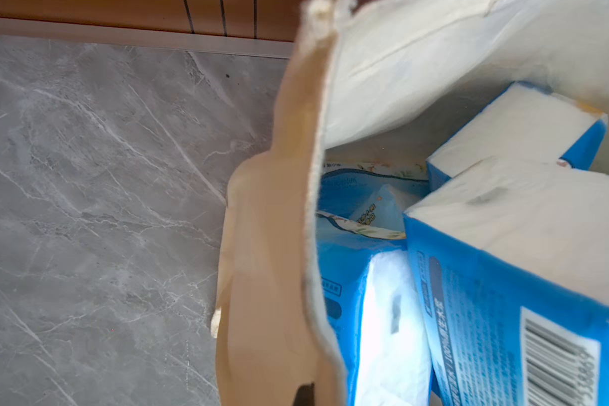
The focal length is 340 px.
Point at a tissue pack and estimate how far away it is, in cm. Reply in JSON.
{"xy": [584, 275], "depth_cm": 9.7}
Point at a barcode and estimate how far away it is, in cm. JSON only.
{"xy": [560, 357], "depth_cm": 10.1}
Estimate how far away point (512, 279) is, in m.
0.11
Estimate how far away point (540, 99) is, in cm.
19.0
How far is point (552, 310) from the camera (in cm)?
9.8
